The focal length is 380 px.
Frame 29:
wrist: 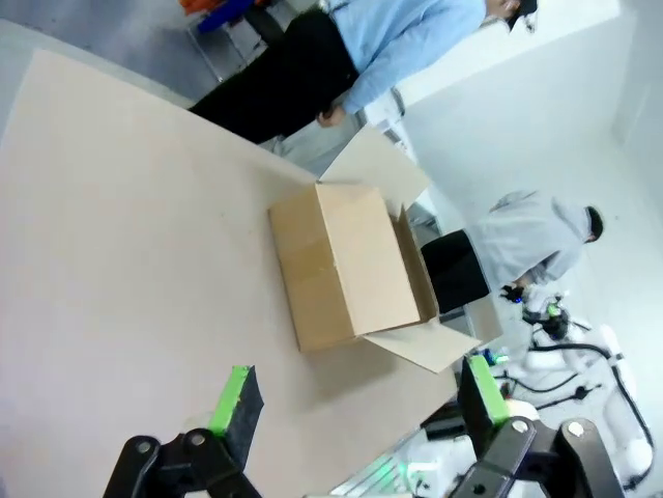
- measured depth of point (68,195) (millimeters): 373
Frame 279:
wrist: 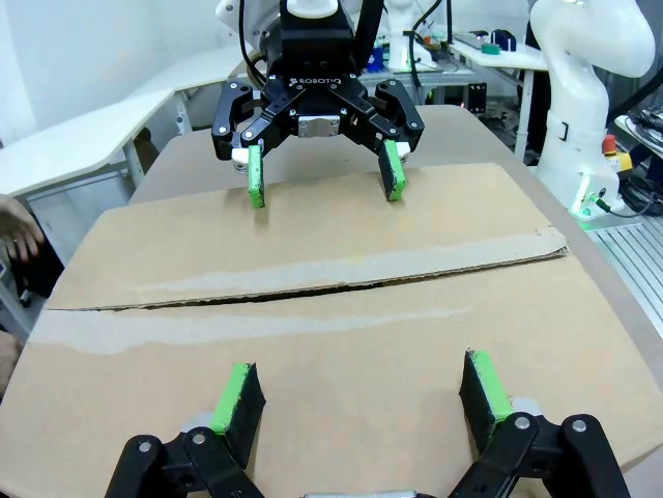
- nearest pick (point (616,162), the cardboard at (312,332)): cardboard at (312,332)
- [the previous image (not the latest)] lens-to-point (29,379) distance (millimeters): 255
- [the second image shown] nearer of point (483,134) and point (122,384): point (122,384)
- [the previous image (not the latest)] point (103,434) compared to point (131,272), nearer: point (103,434)
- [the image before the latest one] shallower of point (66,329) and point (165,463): point (165,463)
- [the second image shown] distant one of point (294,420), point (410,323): point (410,323)
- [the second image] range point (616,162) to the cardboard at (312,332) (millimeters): 753
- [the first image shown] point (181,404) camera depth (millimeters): 415
